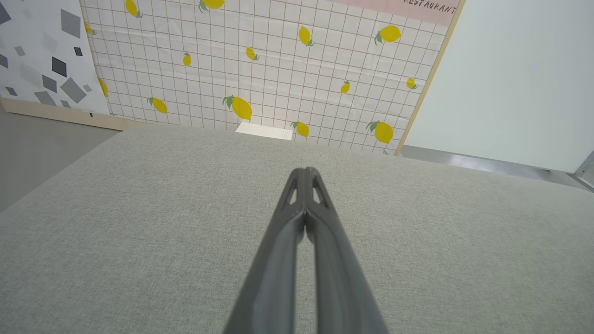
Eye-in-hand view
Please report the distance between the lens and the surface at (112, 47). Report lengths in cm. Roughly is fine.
Roughly 79cm from the viewpoint.

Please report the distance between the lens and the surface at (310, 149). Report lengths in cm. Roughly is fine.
Roughly 41cm from the viewpoint.

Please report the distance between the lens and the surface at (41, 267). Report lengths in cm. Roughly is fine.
Roughly 18cm from the viewpoint.

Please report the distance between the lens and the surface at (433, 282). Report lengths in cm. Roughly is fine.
Roughly 21cm from the viewpoint.

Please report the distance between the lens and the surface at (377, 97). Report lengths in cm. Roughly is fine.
Roughly 84cm from the viewpoint.

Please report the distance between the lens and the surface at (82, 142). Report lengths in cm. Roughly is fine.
Roughly 89cm from the viewpoint.

